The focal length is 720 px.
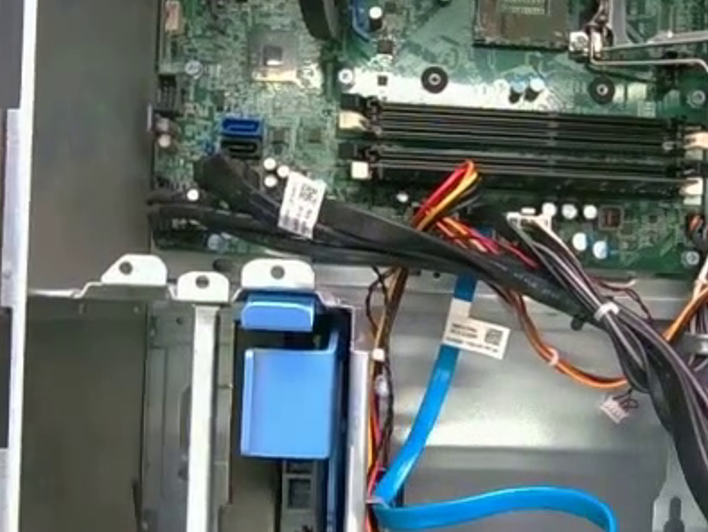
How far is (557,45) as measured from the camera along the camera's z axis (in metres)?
0.313

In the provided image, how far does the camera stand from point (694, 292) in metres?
0.293

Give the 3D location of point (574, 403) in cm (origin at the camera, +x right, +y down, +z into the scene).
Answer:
(10.3, 6.4, 32.2)

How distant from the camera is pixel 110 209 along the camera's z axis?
0.872 feet

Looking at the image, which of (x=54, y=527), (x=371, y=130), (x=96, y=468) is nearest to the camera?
(x=54, y=527)

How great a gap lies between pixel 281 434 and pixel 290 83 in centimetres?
18.9

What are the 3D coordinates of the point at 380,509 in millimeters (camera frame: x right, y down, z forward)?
(9, 81, 233)

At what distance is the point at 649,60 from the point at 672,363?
142 mm

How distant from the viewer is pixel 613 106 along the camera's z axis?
1.027 ft

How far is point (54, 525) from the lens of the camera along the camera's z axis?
0.733 ft

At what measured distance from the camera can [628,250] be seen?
12.16 inches

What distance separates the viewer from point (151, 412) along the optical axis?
0.326 m

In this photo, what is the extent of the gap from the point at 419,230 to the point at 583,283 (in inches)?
2.45

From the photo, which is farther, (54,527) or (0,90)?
(54,527)

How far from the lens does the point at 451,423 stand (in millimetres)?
324

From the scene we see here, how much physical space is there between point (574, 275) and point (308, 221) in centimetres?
9.6

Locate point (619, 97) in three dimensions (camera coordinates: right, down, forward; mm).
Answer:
(118, -75, 313)

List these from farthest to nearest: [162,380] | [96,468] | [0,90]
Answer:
[162,380] → [96,468] → [0,90]

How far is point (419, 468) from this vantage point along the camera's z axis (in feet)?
1.059

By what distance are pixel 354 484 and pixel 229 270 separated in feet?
0.535

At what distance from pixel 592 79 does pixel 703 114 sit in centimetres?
5.3

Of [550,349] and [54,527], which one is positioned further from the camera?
[550,349]
